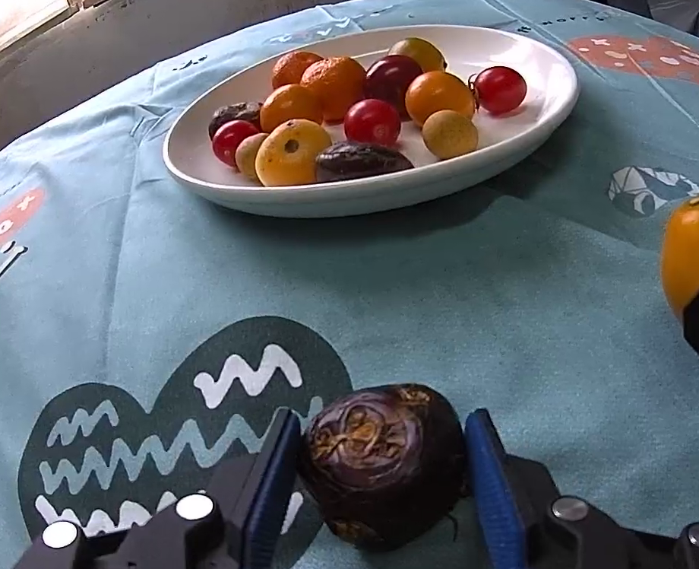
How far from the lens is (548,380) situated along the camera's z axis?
0.453 ft

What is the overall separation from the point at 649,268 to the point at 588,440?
7.9 centimetres

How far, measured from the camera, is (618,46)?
0.302 metres

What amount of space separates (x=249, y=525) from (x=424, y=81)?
9.01 inches

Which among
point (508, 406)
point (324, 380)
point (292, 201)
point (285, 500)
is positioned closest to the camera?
point (285, 500)

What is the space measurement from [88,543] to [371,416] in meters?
0.076

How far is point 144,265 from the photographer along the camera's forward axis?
231 mm

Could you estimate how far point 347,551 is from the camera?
11.4cm

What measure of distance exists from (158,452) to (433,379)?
0.329ft

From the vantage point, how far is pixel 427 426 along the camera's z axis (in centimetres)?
11.1

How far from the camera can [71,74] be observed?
0.883 metres

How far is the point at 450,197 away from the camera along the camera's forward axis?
0.212 m

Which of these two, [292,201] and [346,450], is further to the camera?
[292,201]

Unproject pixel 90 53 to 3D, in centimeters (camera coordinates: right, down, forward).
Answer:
(-61.3, -54.0, 87.3)

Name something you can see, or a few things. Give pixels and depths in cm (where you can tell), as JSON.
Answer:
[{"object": "white oval plate", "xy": [541, 115]}, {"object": "dark purple wrinkled passion fruit", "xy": [381, 472], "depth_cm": 10.5}]

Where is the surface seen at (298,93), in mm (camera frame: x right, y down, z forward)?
(-31, -112, 258)

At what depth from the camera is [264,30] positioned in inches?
21.58
